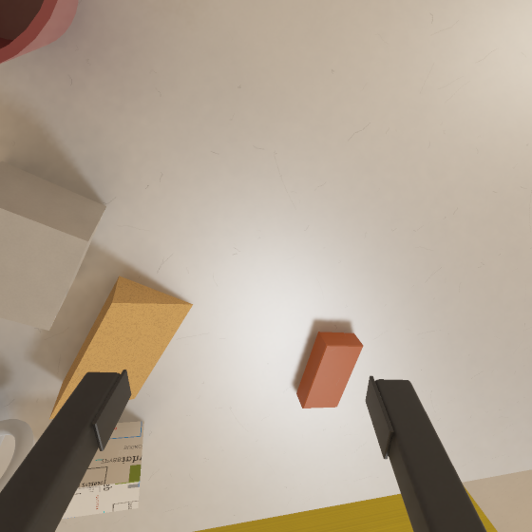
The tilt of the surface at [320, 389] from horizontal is 0 degrees.
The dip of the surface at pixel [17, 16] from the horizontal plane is 0 degrees.
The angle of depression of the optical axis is 59 degrees.
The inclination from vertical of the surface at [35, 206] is 0 degrees.
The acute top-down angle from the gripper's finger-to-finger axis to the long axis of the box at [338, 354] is 77 degrees.
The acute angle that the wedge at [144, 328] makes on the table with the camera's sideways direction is 56 degrees.
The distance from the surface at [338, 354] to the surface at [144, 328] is 15.9 cm.
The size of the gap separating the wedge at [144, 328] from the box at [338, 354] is 11.3 cm.
